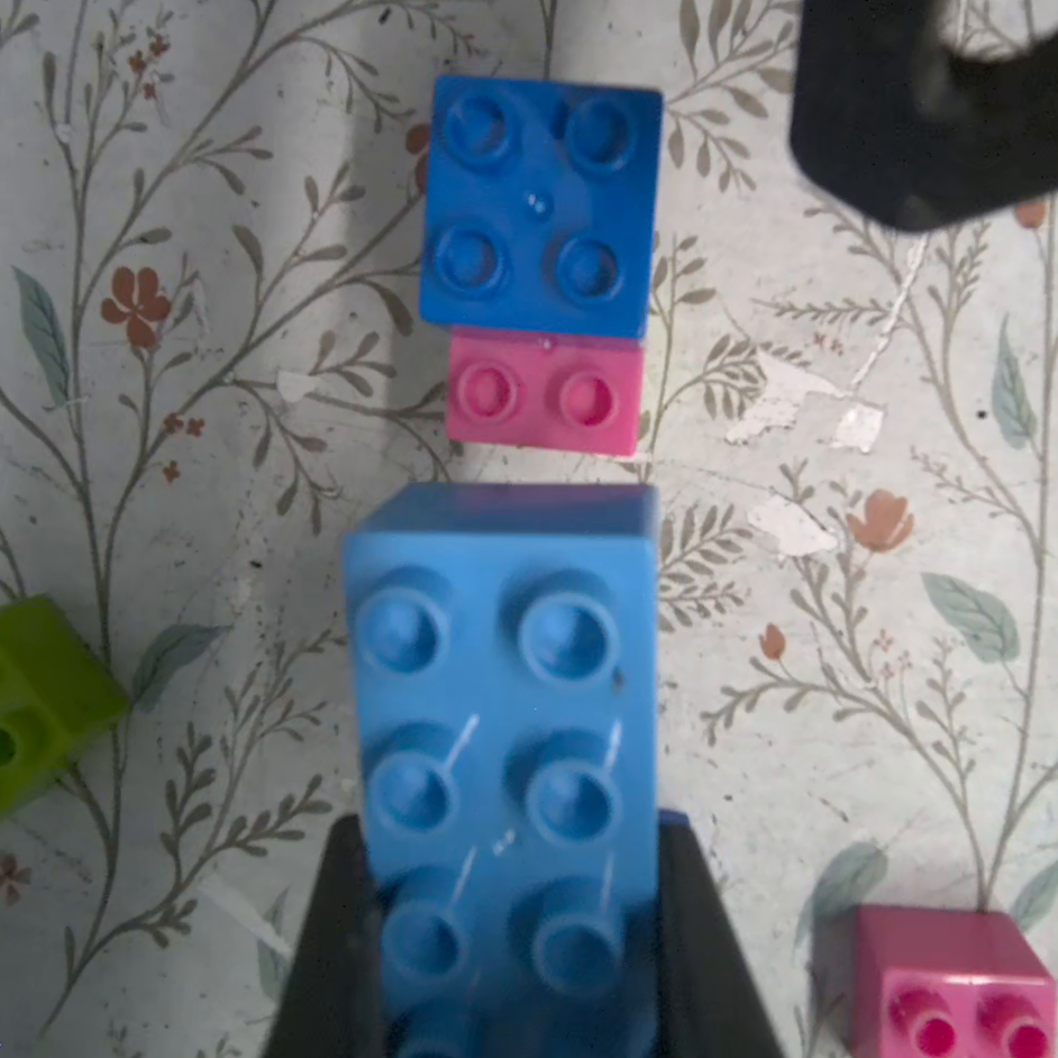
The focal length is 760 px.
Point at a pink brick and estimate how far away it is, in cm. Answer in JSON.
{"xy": [547, 392], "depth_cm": 12.2}
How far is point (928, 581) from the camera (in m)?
0.157
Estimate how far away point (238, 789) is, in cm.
16.8
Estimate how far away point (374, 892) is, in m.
0.079
